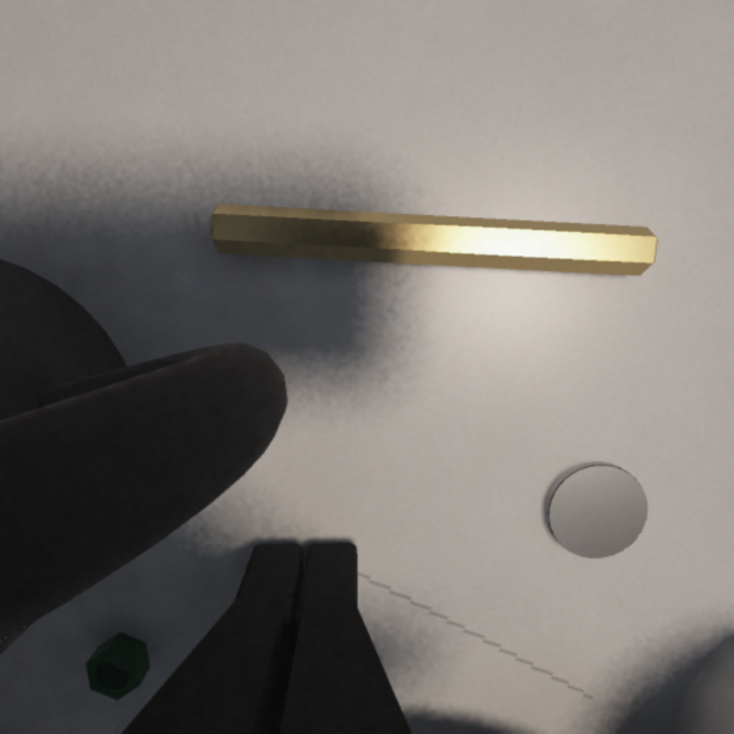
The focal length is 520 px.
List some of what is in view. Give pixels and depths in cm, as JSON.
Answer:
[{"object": "coin", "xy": [597, 510], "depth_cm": 9.7}, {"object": "nut", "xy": [115, 676], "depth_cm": 10.2}]

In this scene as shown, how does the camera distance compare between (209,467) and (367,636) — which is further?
(367,636)

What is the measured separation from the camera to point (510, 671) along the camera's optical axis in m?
0.104

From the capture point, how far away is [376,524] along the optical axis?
0.327 feet

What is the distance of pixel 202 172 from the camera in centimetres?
9.0

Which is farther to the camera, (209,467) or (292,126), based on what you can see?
(292,126)

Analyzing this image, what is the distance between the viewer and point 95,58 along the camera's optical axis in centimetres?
8.8

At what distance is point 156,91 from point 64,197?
0.024m

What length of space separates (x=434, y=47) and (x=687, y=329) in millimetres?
66

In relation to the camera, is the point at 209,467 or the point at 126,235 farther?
the point at 126,235

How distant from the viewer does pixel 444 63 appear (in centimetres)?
8.8

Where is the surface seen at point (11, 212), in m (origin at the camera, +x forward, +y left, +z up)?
(0.092, 0.063, 0.027)

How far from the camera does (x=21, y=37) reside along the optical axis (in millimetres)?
87

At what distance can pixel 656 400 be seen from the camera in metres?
0.096

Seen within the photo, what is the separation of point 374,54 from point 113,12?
0.044 metres

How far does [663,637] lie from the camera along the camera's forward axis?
10.3 centimetres

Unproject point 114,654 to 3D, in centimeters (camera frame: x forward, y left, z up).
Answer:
(9.8, 4.8, -5.5)

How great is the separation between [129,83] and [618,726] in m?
0.153
